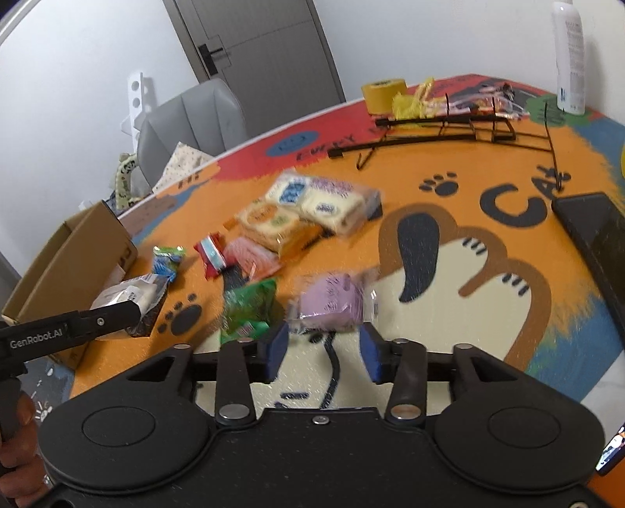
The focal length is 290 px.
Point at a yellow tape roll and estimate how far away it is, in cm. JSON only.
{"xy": [378, 94], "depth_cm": 43.7}
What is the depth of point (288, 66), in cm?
166.2
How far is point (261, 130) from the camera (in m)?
1.898
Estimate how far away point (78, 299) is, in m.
0.256
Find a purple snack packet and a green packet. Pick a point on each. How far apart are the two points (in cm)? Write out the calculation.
Purple snack packet: at (331, 304), depth ≈ 18.1 cm
Green packet: at (248, 304), depth ≈ 19.4 cm
Gap in the image plane ≈ 5.6 cm
Depth gap = 19.4 − 18.1 = 1.3 cm
Total distance = √(gap in the image plane² + depth gap²) = √(5.6² + 1.3²) = 5.7 cm
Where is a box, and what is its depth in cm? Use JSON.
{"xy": [90, 249], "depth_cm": 28.3}
